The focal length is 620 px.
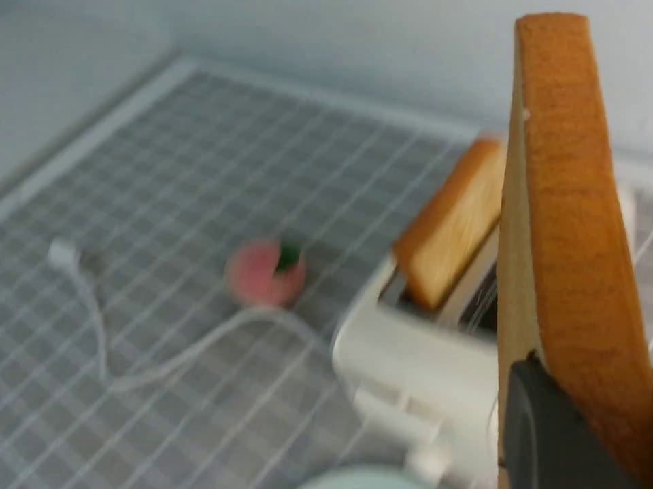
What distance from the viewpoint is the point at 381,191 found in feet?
2.380

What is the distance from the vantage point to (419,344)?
36.9 centimetres

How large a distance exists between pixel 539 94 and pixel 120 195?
0.819 m

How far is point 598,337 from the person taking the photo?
0.091 metres

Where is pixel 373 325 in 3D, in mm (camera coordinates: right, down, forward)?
(30, 51, 388)

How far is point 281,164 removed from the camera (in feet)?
2.673

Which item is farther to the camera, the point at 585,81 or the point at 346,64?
the point at 346,64

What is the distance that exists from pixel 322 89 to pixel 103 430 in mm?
537

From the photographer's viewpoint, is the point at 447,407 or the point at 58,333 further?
the point at 58,333

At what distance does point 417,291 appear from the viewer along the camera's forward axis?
37.5 cm

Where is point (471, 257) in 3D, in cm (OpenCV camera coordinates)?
(9.5, 0.9, 40.0)

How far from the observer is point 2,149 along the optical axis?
962mm

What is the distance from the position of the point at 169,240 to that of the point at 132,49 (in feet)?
1.582

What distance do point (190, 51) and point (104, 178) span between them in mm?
280

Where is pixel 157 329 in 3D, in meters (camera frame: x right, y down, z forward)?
(-0.184, 0.093, 0.673)

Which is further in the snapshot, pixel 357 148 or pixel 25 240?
pixel 25 240

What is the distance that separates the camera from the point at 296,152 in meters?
0.823

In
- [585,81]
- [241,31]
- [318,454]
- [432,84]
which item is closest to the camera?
[585,81]

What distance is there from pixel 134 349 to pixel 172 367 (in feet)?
0.202

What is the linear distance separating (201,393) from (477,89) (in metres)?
0.451

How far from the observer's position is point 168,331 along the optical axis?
2.186ft

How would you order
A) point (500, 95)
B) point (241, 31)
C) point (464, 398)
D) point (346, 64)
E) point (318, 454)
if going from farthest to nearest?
point (241, 31) > point (346, 64) > point (500, 95) > point (318, 454) > point (464, 398)

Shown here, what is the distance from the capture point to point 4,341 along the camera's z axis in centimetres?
73.2
